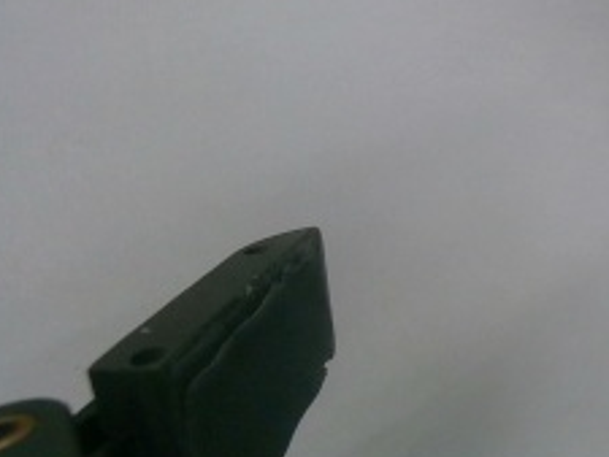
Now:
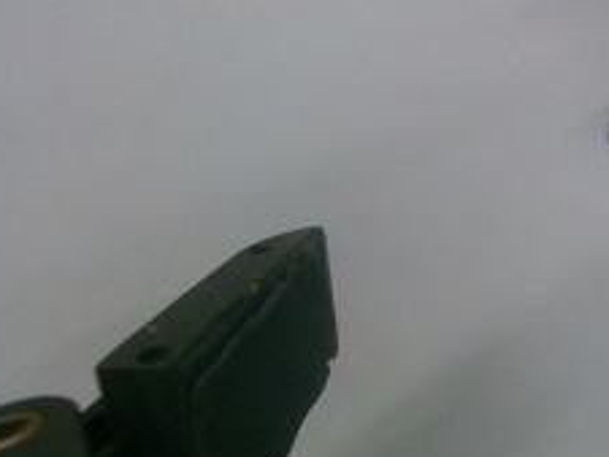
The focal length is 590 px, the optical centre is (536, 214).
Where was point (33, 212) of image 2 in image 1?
[123, 186]
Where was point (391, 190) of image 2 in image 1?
[444, 178]
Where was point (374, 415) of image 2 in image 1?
[434, 379]
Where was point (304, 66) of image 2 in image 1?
[361, 61]
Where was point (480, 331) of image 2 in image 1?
[528, 308]
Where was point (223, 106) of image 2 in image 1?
[288, 96]
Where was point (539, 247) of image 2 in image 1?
[581, 235]
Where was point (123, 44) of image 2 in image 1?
[195, 36]
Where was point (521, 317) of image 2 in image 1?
[565, 298]
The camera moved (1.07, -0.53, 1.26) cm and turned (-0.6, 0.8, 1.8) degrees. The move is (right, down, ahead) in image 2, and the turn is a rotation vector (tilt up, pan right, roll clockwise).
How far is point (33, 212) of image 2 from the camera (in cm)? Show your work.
Match in image 1: (123, 186)
Lens distortion: small
Without the rotation = (123, 186) rotated by (0.6, -0.8, -1.8) degrees = (110, 193)
Disparity in x = 110 - 33 = 77 px
Pixels from centre = 110 - 536 = -426 px
Depth = (focal length × move right - pixels from centre × move ahead) / disparity = (590 × 1.07 - (-426) × 1.26) / 77 = (631.3 - (-536.76)) / 77 = 1168.06 / 77 = 15.2 cm
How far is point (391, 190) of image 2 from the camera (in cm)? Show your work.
Match in image 1: (444, 178)
Lens distortion: small
Without the rotation = (444, 178) rotated by (0.6, -0.8, -1.8) degrees = (434, 175)
Disparity in x = 434 - 391 = 43 px
Pixels from centre = 434 - 536 = -102 px
Depth = (focal length × move right - pixels from centre × move ahead) / disparity = (590 × 1.07 - (-102) × 1.26) / 43 = (631.3 - (-128.52)) / 43 = 759.82 / 43 = 17.7 cm
